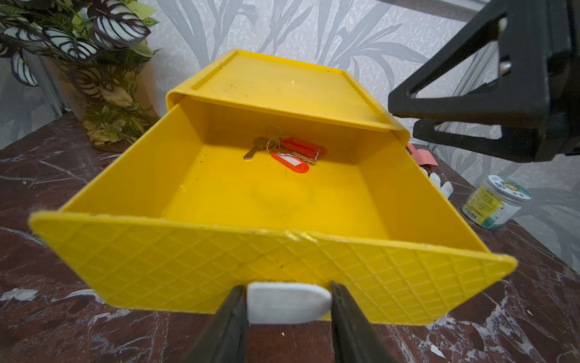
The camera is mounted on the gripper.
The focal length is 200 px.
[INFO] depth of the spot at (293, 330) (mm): 244
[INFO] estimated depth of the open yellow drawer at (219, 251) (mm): 79
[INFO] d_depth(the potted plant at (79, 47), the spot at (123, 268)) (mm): 205
